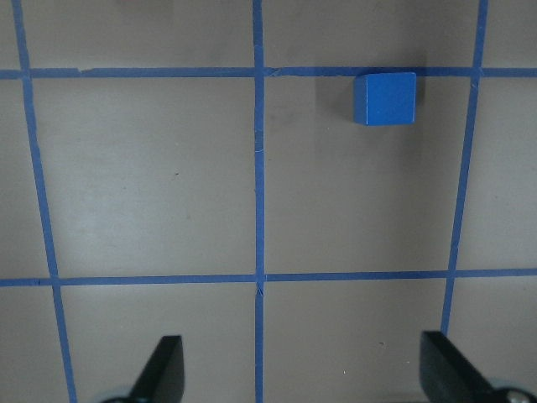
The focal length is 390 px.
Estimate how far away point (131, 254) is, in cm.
46.4
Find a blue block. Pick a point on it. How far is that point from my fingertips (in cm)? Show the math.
Where the fingertips would meet: at (298, 342), depth ≈ 16.0 cm
Blue block: at (384, 96), depth ≈ 38.1 cm
Forward = object depth - fingertip depth = 38.1 - 16.0 = 22.1 cm
Right of the fingertips ≈ 10.0 cm
Down from the fingertips ≈ -16.0 cm
Total distance = sqrt(forward^2 + right^2 + down^2) = sqrt(22.1^2 + 10.0^2 + (-16.0)^2) = 29.1 cm
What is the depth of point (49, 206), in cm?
44.5
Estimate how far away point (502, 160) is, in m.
0.45
